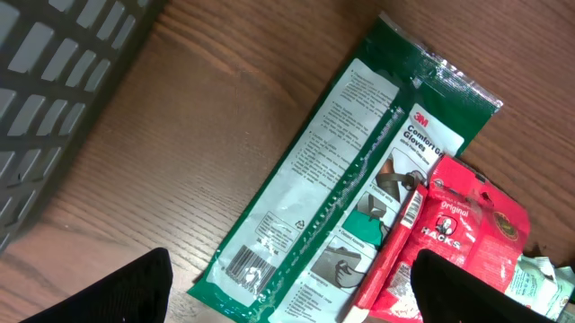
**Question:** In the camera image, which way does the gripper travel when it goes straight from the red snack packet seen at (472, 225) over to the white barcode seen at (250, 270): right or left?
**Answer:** Left

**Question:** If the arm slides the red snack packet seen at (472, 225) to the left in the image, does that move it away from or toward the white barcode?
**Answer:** Toward

